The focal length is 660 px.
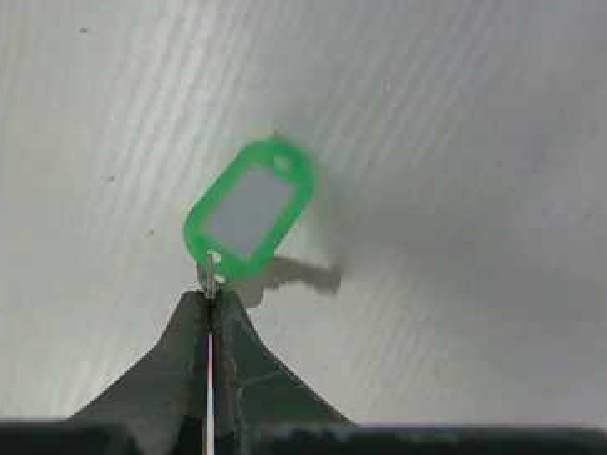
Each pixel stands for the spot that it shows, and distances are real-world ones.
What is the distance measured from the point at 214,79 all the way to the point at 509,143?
0.077 metres

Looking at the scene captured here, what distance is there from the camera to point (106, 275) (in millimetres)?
205

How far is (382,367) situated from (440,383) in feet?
0.055

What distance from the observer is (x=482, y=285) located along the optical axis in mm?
180

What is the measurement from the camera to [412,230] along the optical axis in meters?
0.180

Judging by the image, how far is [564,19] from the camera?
0.156 m

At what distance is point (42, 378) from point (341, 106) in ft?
0.476

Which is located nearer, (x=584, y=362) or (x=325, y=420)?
(x=325, y=420)

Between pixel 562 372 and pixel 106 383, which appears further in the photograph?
pixel 106 383

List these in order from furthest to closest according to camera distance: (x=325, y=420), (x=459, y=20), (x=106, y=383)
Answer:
(x=106, y=383)
(x=459, y=20)
(x=325, y=420)

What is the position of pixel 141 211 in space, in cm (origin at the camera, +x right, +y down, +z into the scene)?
(-4.9, -0.5, 19.5)

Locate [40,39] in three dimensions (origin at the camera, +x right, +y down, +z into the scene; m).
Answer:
(-0.077, -0.055, 0.184)

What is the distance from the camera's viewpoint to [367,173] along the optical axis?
177mm

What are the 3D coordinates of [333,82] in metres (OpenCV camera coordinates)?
(0.007, -0.037, 0.171)

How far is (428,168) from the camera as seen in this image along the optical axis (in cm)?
17.3

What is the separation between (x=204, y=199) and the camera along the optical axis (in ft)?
0.554

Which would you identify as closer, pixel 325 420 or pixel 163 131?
pixel 325 420

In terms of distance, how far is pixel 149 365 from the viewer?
9.6cm

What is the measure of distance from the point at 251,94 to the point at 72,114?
2.22 inches

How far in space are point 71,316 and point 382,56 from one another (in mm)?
131

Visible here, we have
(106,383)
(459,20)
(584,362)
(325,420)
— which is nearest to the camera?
(325,420)

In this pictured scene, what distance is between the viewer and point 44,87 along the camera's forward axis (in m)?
0.188
